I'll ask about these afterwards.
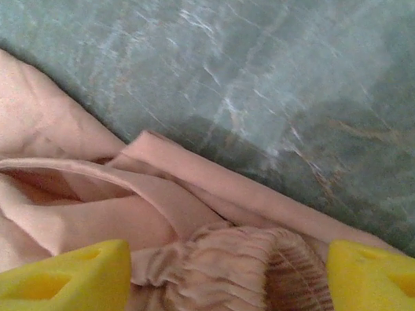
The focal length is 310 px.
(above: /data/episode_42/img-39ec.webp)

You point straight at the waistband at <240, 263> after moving zero centimetres to the right and one centimetre down.
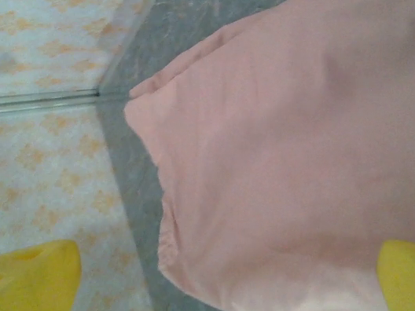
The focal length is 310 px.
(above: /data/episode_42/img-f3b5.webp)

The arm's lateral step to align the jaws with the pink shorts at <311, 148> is six centimetres to the right.
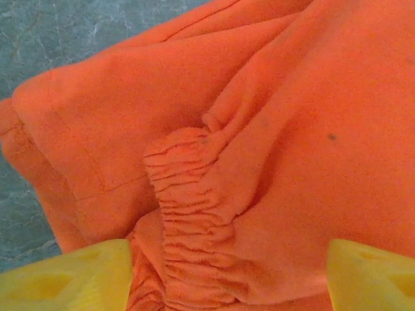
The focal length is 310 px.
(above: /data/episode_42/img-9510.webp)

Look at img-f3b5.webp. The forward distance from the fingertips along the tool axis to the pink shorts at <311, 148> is fourteen centimetres.
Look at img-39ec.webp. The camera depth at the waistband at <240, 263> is ten centimetres.
